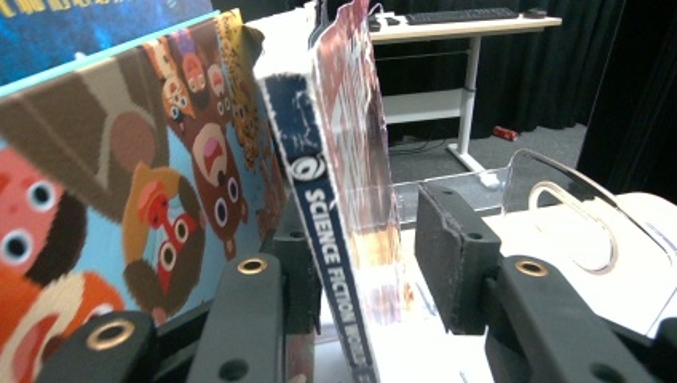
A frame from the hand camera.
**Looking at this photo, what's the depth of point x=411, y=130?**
2131 mm, roughly.

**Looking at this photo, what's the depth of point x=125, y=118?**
85 mm, roughly.

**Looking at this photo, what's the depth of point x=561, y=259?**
250 mm, roughly.

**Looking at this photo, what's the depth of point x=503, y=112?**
2195 mm, roughly.

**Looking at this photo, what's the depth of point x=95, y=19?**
97 mm, roughly.

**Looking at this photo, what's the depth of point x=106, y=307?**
72 mm, roughly.

